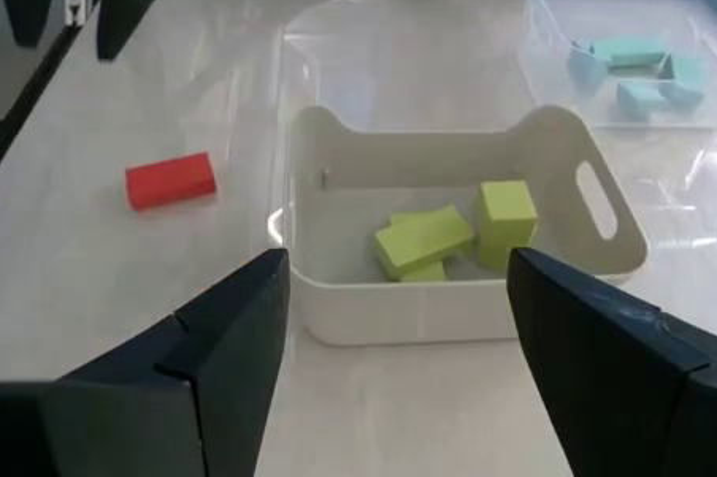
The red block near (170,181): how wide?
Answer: roughly 3.1 cm
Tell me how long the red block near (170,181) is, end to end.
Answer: roughly 5.9 cm
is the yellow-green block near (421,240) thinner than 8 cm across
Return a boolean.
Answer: true
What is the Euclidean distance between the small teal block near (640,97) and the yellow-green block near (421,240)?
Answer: roughly 24.9 cm
